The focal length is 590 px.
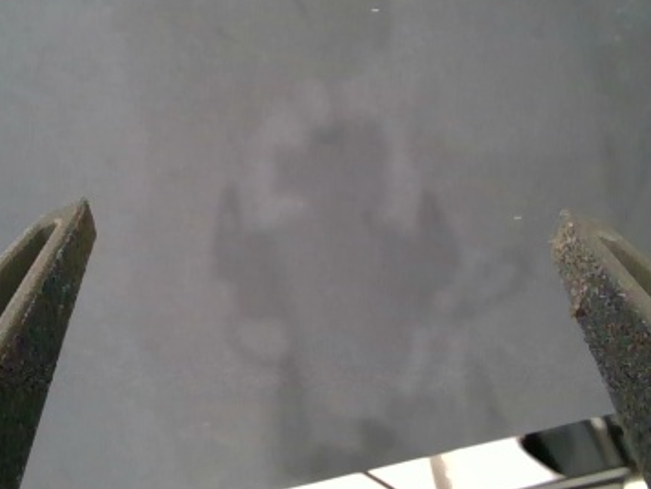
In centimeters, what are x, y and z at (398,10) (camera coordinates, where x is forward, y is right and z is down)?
(30.9, 3.7, -12.1)

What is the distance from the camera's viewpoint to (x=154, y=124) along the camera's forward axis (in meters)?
0.321

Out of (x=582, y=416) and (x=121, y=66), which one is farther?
(x=582, y=416)

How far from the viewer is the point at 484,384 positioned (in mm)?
353

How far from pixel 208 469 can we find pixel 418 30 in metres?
0.285

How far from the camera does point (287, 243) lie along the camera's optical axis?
0.336 m

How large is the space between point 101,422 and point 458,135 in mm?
273

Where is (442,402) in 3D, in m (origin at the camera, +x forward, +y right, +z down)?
(0.355, 0.067, 0.093)

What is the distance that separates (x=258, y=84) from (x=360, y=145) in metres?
0.064

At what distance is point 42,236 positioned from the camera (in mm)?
105

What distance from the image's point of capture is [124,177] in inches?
12.87

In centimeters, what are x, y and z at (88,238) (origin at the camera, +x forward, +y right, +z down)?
(11.6, -4.8, -0.1)

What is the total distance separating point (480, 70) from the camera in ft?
1.036

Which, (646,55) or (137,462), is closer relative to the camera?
(646,55)

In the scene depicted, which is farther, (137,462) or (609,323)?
(137,462)

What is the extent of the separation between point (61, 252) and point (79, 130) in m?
0.247

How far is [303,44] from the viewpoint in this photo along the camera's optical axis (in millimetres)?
312

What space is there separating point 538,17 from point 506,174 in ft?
0.265

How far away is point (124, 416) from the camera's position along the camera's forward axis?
1.178 feet

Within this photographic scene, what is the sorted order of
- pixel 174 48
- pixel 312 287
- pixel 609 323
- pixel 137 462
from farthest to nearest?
pixel 137 462 > pixel 312 287 > pixel 174 48 > pixel 609 323

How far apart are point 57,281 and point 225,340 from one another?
253mm

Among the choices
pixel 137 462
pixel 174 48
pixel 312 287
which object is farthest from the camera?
pixel 137 462

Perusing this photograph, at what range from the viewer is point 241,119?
12.63 inches
